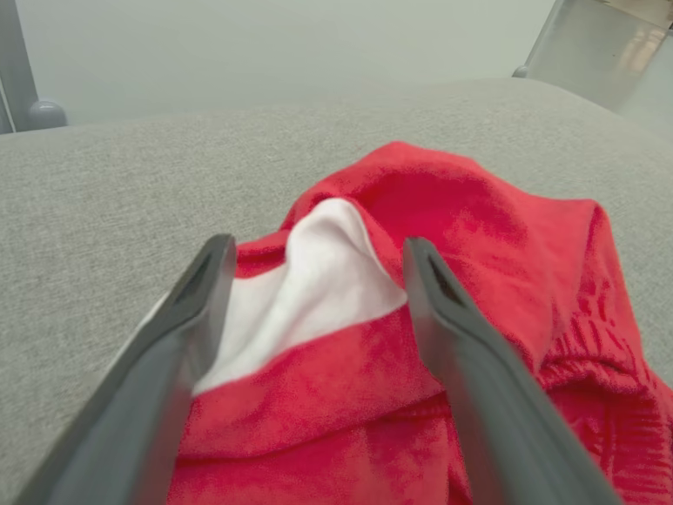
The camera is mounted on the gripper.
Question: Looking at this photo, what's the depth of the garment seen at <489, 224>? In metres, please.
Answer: 0.110 metres.

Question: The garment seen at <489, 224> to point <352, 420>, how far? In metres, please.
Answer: 0.058 metres.

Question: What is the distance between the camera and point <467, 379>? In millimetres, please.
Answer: 74 millimetres.

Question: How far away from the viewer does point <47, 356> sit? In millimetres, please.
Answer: 143 millimetres.

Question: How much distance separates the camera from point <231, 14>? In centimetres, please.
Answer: 53.7 centimetres.

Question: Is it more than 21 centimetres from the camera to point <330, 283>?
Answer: No.

